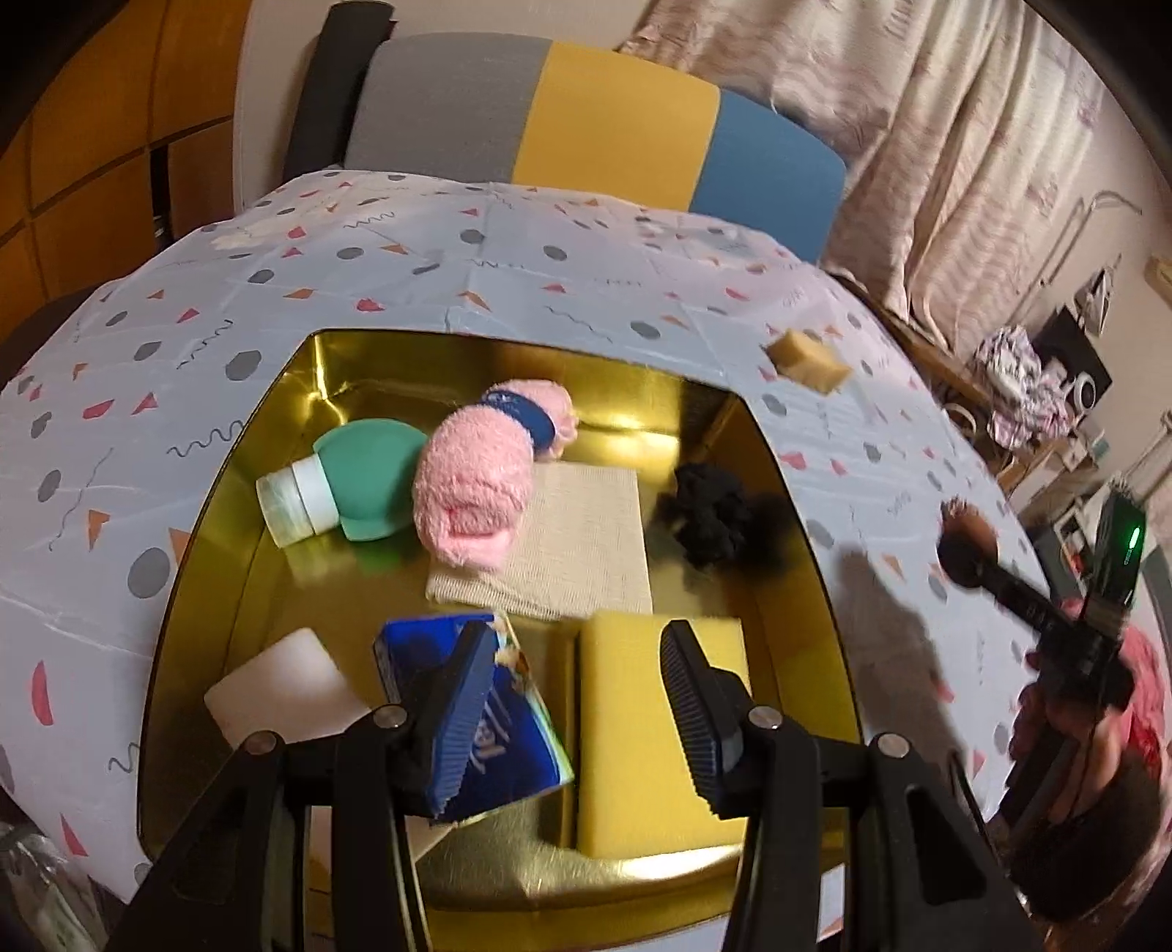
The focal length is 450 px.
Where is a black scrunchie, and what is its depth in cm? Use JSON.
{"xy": [710, 513], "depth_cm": 23.8}
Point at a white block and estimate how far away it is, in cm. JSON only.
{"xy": [286, 689], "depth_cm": 13.1}
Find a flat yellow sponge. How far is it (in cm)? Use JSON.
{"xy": [644, 733], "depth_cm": 14.9}
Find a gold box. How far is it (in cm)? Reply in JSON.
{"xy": [801, 622], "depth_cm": 20.0}
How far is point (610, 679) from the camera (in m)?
0.16
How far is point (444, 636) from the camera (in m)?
0.15
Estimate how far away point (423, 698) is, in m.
0.08
